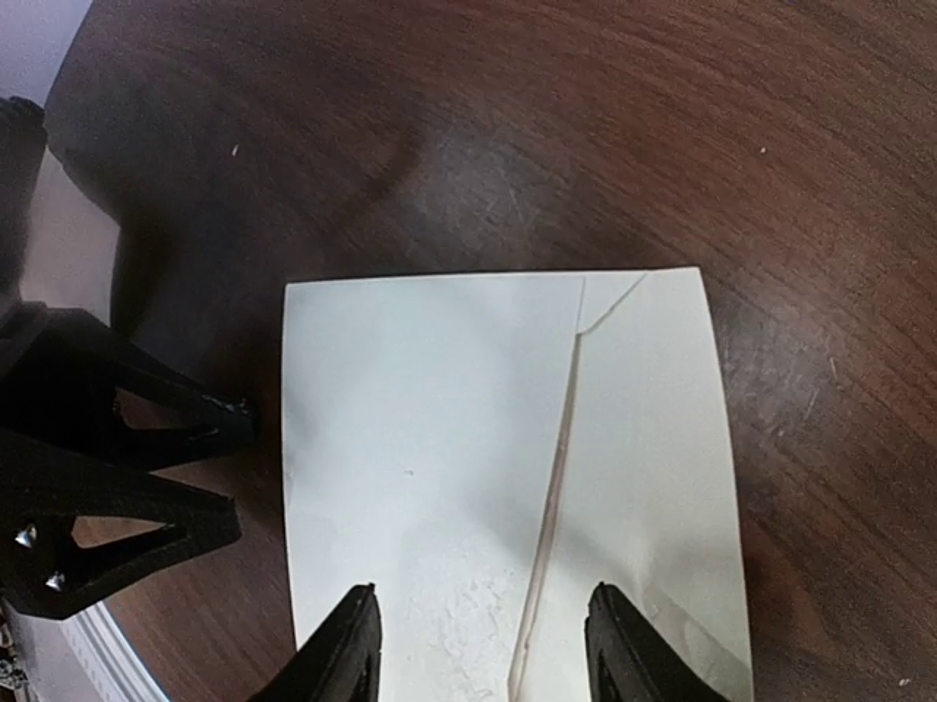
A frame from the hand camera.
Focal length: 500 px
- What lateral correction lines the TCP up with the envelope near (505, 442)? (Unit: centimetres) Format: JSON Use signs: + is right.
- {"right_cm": 0.6}
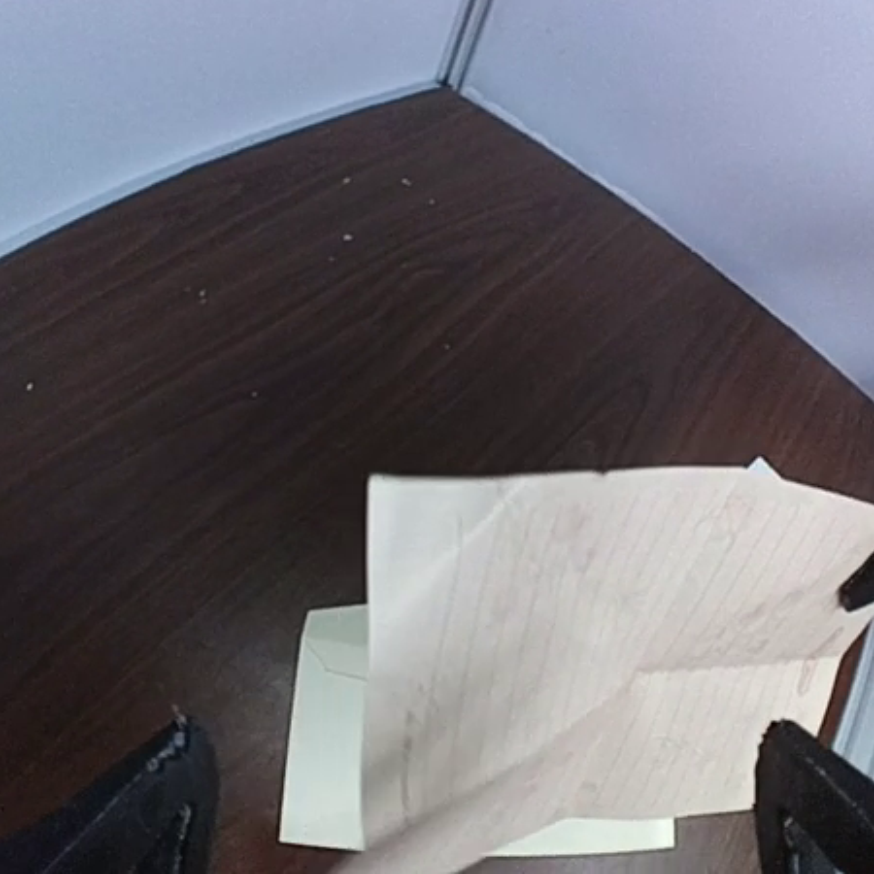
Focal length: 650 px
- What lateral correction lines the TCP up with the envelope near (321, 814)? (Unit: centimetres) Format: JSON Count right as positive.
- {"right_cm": -8.0}
